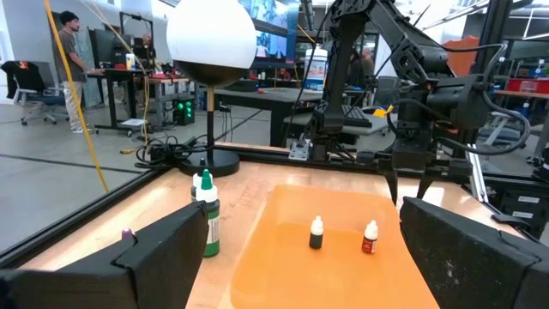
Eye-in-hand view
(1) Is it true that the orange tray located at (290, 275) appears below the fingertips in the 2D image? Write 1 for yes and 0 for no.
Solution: 1
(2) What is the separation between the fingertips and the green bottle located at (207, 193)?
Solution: 27 cm
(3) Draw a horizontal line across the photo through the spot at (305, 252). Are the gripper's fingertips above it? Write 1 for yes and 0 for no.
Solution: 1
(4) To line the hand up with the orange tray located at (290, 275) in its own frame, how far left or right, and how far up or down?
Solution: right by 1 cm and down by 21 cm
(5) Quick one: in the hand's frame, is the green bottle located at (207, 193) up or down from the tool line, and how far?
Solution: down by 11 cm
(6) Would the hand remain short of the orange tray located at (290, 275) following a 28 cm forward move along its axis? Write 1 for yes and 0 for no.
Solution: 0
